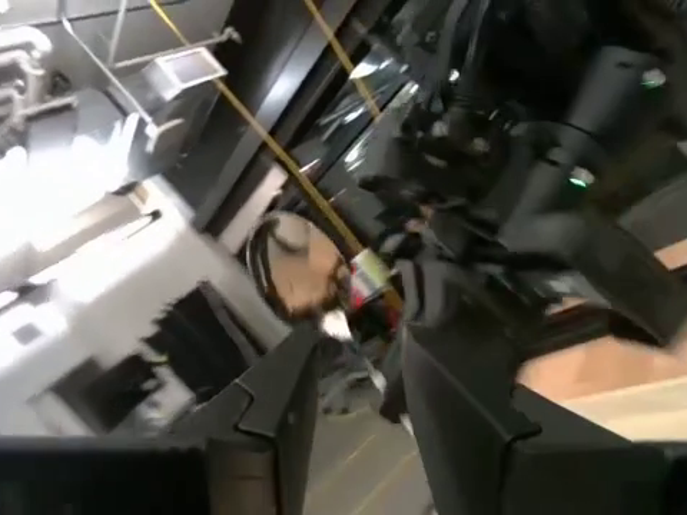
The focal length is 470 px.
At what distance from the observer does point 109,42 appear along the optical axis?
2791mm

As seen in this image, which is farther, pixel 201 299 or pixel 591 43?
pixel 201 299

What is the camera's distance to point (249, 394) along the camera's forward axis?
68mm

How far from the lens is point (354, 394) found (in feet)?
14.18

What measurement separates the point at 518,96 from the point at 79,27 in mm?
3086

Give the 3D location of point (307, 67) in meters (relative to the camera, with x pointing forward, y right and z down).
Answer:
(3.625, -0.292, -1.487)

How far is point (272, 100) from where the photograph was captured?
150.98 inches

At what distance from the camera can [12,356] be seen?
3550 mm

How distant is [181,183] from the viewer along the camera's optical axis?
464.9 cm

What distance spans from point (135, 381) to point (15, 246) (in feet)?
4.49

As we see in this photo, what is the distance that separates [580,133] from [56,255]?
4.57 m

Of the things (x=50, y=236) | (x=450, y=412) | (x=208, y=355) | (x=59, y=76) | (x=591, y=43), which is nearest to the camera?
(x=450, y=412)

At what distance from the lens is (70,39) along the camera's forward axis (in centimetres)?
255.2

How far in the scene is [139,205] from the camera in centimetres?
455.2

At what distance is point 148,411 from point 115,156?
193.6 cm

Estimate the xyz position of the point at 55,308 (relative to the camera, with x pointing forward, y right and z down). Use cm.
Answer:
(385.0, -251.5, 44.3)

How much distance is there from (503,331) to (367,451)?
10.609ft

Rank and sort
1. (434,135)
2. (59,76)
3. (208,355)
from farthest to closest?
1. (208,355)
2. (59,76)
3. (434,135)

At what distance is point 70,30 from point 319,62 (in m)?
1.79

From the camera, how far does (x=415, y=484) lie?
7.812ft

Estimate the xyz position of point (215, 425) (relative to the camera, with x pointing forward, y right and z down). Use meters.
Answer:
(0.059, -0.017, 0.022)

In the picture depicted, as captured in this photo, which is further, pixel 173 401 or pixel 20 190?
pixel 173 401
